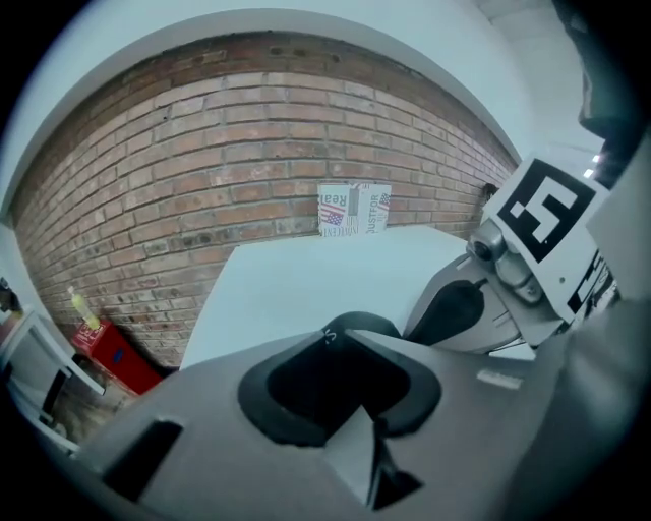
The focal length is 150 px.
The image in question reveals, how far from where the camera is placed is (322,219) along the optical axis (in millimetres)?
463

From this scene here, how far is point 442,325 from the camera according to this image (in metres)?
0.123

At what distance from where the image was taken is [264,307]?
0.716 feet

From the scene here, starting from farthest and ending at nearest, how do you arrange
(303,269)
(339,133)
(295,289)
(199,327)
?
(339,133) → (303,269) → (295,289) → (199,327)

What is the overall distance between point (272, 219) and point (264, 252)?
123mm

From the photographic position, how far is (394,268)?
32.6 centimetres

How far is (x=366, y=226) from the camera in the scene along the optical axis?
524 millimetres

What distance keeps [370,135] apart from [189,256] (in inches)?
29.26

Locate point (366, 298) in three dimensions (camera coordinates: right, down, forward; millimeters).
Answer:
(60, 66, 240)

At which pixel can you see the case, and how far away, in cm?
[359, 324], 13.4 cm

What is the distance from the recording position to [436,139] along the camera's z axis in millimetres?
517

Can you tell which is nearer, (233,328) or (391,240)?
(233,328)

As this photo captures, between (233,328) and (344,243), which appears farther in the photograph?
(344,243)

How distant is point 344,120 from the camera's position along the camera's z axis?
0.396m

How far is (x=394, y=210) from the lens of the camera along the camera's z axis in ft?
1.948

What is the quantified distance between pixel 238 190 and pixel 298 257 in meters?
0.277

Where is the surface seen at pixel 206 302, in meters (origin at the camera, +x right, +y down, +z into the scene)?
(-0.211, 0.077, 0.216)

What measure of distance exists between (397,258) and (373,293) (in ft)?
0.522
